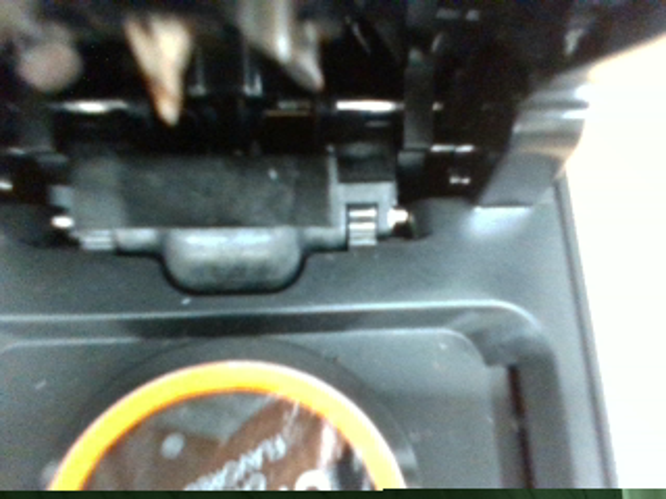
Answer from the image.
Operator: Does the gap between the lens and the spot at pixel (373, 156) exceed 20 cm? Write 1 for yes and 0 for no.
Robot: 0
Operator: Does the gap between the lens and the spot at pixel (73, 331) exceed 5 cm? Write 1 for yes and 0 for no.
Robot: 1
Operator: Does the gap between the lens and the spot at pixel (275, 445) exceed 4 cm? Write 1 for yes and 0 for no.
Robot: 1
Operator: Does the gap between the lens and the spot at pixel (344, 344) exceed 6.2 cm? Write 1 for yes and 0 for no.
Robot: 1
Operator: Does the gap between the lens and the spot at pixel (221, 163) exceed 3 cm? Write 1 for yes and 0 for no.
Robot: 1
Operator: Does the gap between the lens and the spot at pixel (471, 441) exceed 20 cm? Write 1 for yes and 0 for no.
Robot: 0
